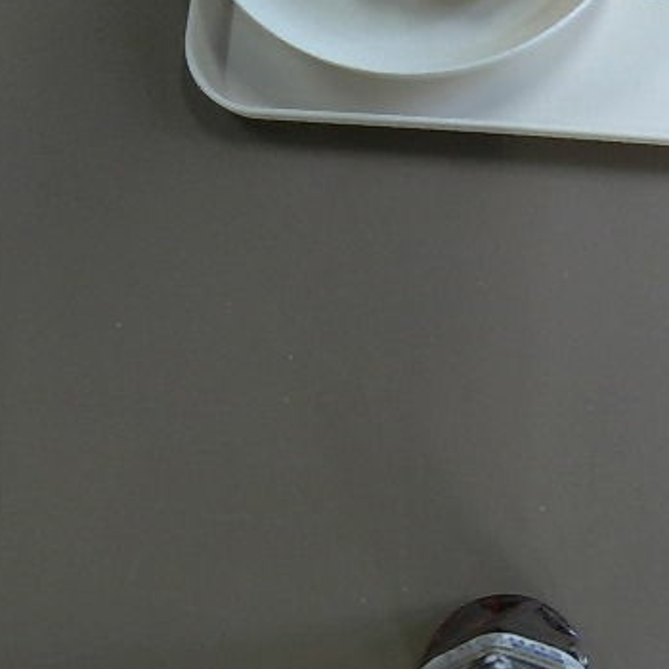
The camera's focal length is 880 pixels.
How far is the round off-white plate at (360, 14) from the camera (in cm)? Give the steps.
Actual span ≈ 14.4 cm
Opposite edges: (237, 4), (585, 4)
Span in pixels = 585 - 237 = 348 px
Distance = focal length · actual span / span in pixels = 880 · 14.4 / 348 = 36.4 cm
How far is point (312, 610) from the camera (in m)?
0.362
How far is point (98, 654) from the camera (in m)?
0.365
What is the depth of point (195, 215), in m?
0.386
